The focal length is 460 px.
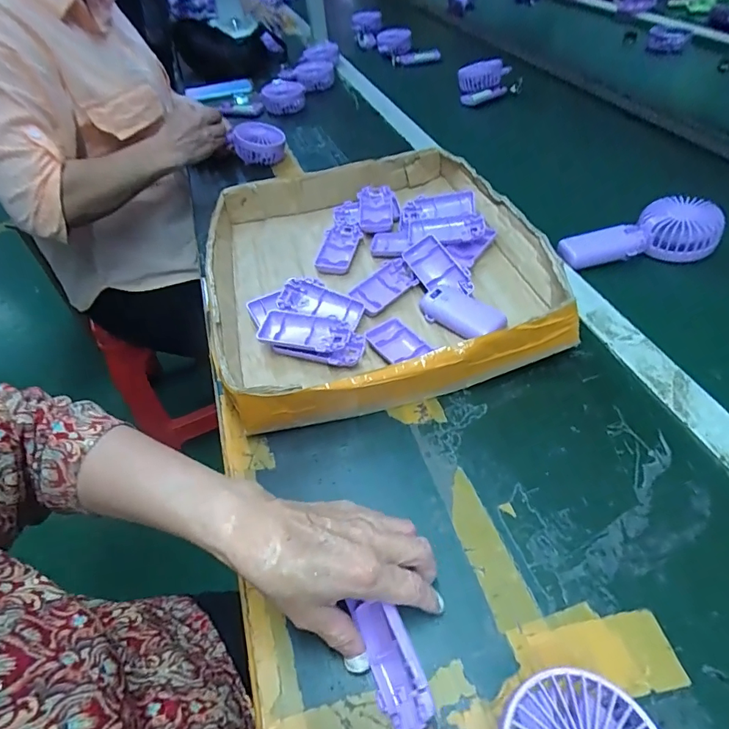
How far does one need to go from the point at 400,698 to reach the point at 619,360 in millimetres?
363

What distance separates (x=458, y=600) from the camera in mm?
334

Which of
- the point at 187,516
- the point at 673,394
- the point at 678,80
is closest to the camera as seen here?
the point at 187,516

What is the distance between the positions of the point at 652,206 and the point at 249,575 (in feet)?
2.063

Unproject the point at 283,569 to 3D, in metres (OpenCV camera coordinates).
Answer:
(-0.047, 0.119, 0.269)

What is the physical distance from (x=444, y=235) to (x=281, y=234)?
0.818 feet

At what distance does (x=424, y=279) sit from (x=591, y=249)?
21.4 cm

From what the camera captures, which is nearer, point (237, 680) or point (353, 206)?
point (237, 680)

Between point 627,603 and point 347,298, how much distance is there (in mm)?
372

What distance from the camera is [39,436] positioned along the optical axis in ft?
1.000

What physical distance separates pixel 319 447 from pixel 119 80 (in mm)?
674

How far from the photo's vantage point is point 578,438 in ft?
1.359

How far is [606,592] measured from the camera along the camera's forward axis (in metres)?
0.331

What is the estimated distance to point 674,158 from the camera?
1109 millimetres

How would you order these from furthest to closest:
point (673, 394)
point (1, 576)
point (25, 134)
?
point (25, 134), point (673, 394), point (1, 576)

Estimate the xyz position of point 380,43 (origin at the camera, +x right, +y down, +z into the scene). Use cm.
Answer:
(4.8, -97.2, 138.2)

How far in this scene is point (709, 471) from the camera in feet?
1.263

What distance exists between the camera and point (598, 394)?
444 millimetres

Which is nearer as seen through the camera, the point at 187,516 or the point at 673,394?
the point at 187,516

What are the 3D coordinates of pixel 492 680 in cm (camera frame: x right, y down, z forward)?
(8.2, 20.3, 30.0)

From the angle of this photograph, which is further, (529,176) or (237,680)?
(529,176)

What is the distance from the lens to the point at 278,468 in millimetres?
414

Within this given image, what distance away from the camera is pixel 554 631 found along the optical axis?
0.317 metres
